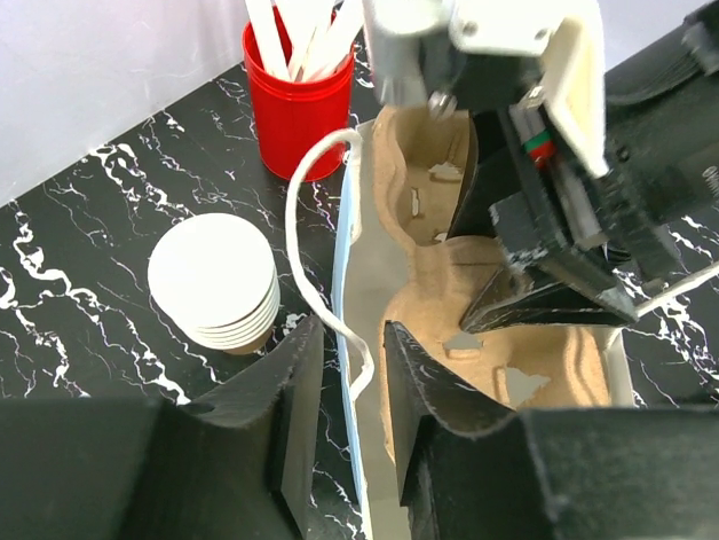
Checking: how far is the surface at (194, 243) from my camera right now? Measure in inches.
around 12.9 in
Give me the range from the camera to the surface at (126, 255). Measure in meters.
around 0.481 m
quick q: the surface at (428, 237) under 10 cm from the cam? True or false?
false
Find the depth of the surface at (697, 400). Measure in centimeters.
around 47.8 cm
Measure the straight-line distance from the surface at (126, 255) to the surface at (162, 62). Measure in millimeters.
around 225 mm
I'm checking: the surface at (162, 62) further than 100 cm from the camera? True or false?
false
